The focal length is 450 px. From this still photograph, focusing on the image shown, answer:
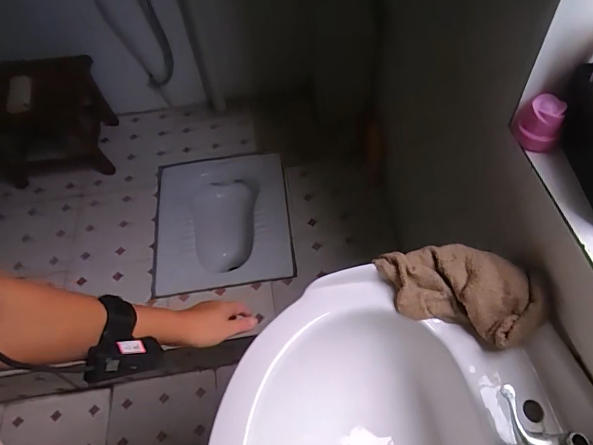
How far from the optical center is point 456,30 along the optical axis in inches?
40.05

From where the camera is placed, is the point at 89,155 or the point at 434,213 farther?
the point at 89,155

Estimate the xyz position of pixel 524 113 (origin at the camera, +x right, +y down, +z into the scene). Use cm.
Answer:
(30.4, -14.6, 58.2)

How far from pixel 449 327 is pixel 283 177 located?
933mm

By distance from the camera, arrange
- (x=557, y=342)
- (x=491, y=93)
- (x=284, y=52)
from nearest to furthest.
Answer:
(x=557, y=342) → (x=491, y=93) → (x=284, y=52)

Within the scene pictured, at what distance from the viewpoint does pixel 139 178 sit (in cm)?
160.0

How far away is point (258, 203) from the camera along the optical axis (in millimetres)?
1484

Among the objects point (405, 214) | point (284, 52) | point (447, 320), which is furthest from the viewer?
point (405, 214)

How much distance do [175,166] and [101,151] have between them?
0.283 m

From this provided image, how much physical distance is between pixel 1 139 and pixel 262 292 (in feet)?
3.242

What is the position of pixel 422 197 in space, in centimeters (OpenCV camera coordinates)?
(41.9, -8.4, 146.8)

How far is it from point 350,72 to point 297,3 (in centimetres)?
25.4

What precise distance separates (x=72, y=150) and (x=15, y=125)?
0.175 m

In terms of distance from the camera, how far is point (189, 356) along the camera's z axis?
1335 millimetres

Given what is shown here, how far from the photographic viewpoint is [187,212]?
1.490 m

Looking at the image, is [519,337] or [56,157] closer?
[519,337]

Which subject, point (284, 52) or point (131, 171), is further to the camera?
point (131, 171)

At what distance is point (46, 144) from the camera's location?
5.204 ft

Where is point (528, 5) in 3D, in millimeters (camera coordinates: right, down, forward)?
(506, -473, 951)

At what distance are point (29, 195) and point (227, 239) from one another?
2.103 feet

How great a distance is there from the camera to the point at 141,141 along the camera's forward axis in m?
1.664

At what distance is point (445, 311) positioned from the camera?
0.608 metres

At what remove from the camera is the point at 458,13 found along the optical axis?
96.4cm
